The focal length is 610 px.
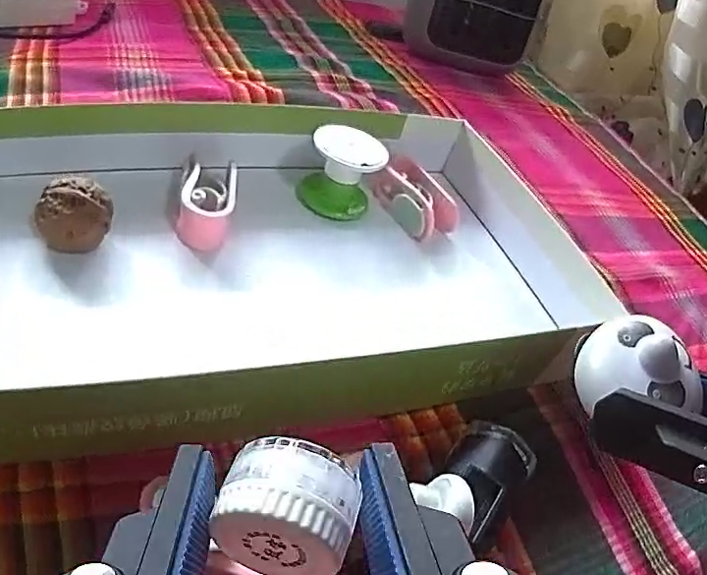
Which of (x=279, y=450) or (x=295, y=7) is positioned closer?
(x=279, y=450)

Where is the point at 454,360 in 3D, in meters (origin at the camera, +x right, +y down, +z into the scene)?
(0.032, 0.023, 0.190)

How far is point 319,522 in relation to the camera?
0.100m

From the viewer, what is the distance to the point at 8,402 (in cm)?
12.9

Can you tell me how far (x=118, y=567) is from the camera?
0.075 m

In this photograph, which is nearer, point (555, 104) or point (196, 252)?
point (196, 252)

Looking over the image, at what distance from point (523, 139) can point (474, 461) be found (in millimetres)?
304

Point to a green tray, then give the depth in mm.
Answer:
(129, 418), 149 mm

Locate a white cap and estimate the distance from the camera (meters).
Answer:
(286, 506), 0.100 meters

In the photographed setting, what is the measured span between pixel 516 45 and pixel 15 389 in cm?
48.1

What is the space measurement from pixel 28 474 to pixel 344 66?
0.357m

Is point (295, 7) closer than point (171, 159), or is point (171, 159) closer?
point (171, 159)

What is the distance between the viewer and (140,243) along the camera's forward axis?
227 mm

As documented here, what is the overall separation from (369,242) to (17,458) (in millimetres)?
174

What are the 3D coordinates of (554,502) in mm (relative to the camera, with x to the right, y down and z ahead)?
(72, 75, 196)

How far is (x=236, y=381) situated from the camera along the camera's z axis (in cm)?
15.5

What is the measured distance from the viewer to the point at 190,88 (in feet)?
1.063

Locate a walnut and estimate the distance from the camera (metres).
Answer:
[75,213], 0.202 metres

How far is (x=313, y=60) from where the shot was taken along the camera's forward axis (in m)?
0.415

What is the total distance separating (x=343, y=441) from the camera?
19.0 centimetres
